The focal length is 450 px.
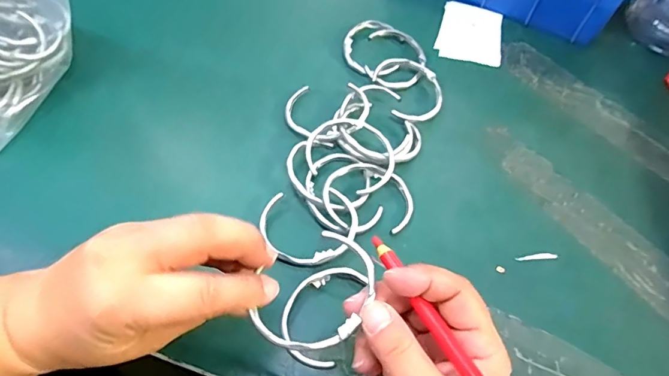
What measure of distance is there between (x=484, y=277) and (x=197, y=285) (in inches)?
8.06

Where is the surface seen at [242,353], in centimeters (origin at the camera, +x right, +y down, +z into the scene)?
(-5.8, 10.4, 28.3)

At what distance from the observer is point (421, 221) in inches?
13.27

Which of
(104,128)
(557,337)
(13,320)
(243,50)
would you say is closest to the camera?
(13,320)

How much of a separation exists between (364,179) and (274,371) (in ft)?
0.498

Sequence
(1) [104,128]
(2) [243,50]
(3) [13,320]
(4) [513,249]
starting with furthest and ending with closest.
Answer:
(2) [243,50], (1) [104,128], (4) [513,249], (3) [13,320]

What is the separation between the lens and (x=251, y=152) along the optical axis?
1.177 ft

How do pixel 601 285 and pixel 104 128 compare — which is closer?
pixel 601 285

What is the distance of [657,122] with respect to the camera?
0.398 m

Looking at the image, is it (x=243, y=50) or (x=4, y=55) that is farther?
(x=243, y=50)

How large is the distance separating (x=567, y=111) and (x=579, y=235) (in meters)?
0.120

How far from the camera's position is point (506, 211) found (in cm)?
34.5

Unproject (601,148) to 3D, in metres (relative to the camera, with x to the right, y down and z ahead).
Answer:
(0.222, -0.033, 0.376)

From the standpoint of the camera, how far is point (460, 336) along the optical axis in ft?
0.751

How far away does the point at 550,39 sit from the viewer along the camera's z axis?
0.443 meters

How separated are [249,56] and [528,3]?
0.885 feet

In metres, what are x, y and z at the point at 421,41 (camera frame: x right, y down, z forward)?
(0.083, -0.140, 0.431)

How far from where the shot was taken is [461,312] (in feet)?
0.747

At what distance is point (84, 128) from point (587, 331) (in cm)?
40.0

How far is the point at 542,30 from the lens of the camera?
1.467ft

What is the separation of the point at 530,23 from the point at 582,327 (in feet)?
0.965

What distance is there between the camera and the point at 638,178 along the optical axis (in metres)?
0.365

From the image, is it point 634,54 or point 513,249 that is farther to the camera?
point 634,54
